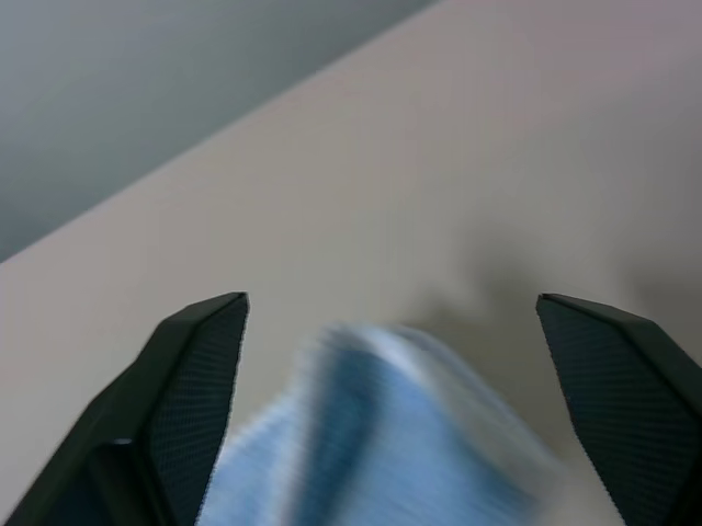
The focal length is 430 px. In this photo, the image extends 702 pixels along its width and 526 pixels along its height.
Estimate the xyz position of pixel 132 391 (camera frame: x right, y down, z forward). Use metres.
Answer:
(-0.031, 0.019, 0.062)

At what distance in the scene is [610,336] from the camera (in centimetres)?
7.5

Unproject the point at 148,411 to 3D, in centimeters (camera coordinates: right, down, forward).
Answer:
(-2.7, 2.0, 5.9)

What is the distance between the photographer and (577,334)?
0.285 feet

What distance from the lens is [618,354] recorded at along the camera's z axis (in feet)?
0.240

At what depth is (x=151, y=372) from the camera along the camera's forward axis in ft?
0.212

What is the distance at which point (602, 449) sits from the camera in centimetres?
7.8

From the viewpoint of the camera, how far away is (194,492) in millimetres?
70

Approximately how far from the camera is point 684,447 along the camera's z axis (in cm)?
5.9

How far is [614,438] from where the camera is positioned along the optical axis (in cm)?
7.4

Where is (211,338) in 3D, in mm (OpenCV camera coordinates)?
(-24, 14, 78)

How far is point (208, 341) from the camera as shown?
0.077m
